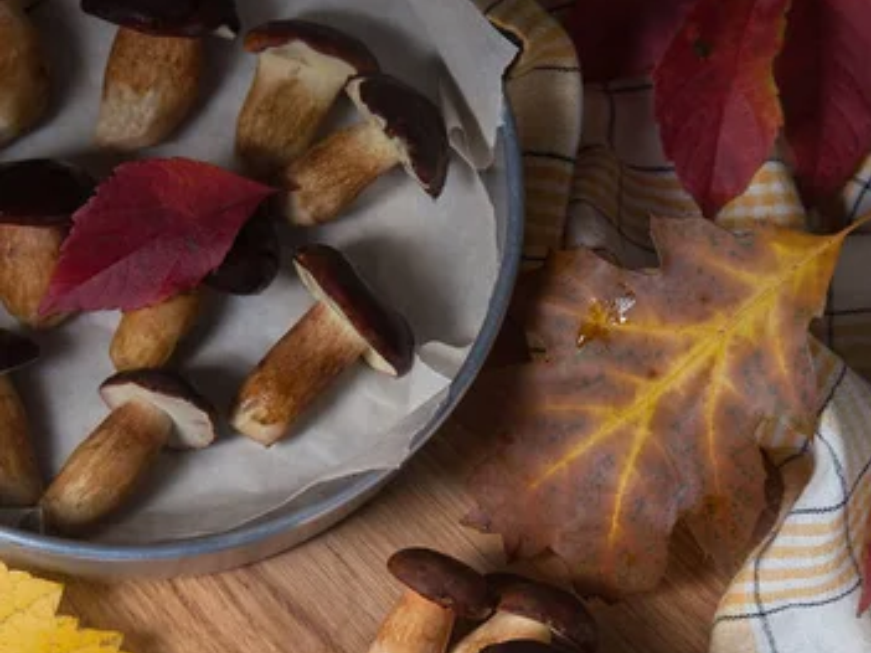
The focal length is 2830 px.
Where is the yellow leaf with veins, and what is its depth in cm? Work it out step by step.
Position in the image: (653, 400)
Edge pixels: (524, 554), (792, 232)
Size in the image = sqrt((792 - 524)**2 + (554 - 232)**2) = 419 px
True size ~ 11.6 cm
Distance from the camera = focal length * true size / size in the image = 2830 * 11.6 / 419 = 78.3 cm
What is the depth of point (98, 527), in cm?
78.3
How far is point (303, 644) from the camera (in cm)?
79.6
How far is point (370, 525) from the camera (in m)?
0.809
